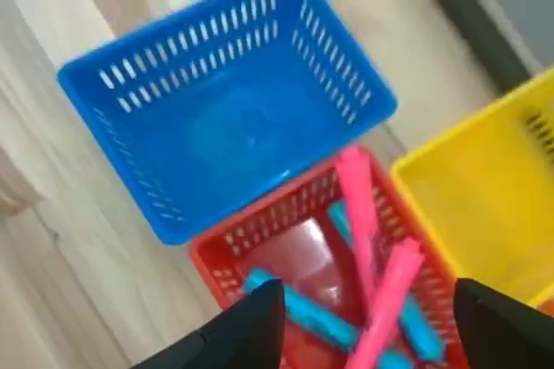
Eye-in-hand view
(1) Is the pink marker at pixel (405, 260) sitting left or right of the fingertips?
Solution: right
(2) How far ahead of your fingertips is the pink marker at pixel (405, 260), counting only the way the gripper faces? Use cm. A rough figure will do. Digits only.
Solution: 10
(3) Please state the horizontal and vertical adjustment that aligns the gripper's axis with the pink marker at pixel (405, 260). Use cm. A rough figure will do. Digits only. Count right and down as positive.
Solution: [3, 4]
